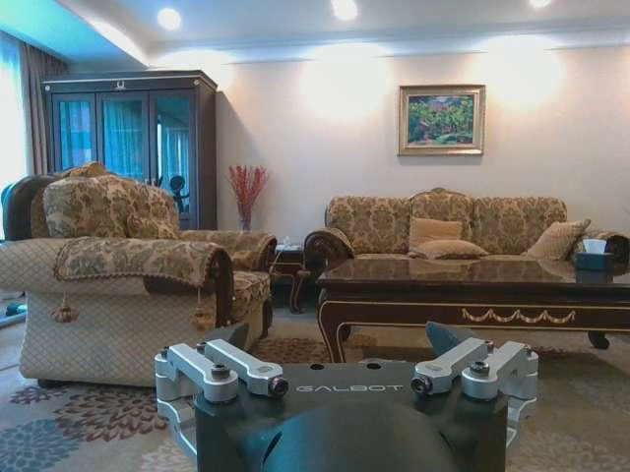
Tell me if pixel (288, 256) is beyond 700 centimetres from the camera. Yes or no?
No

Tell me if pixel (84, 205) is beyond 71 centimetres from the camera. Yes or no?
Yes

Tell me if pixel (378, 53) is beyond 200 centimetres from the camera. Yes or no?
Yes

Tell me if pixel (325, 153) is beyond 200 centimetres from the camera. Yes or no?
Yes

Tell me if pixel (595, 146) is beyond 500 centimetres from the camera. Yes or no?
No

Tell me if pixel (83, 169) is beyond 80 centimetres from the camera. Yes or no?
Yes

